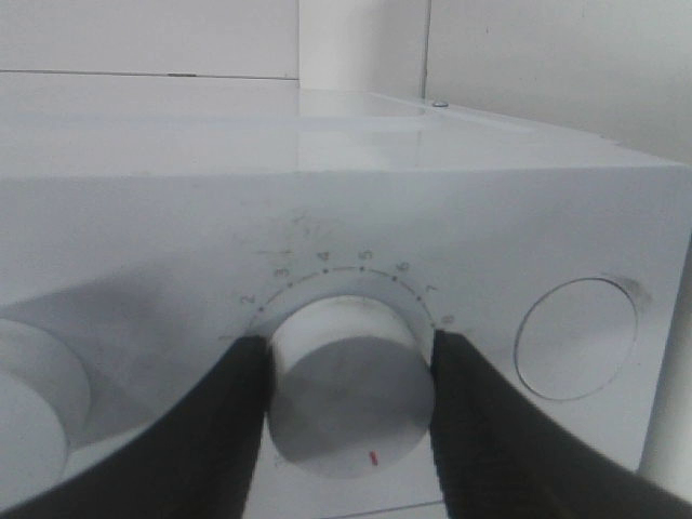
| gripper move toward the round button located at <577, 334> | right 5.8 centimetres / up 0.1 centimetres / forward 1.6 centimetres |
